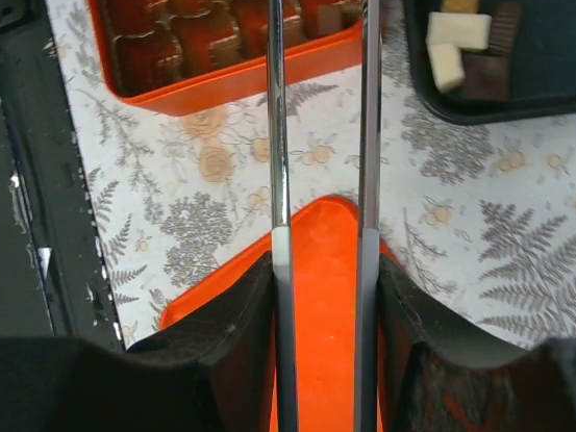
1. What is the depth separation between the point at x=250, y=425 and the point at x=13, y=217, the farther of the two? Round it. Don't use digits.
thirty-one centimetres
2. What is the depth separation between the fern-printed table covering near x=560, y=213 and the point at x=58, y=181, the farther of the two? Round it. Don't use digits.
eleven centimetres
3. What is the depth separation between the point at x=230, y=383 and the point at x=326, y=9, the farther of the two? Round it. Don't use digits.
twenty centimetres
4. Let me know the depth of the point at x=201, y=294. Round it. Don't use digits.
thirty-five centimetres
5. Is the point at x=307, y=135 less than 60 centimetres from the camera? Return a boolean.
true
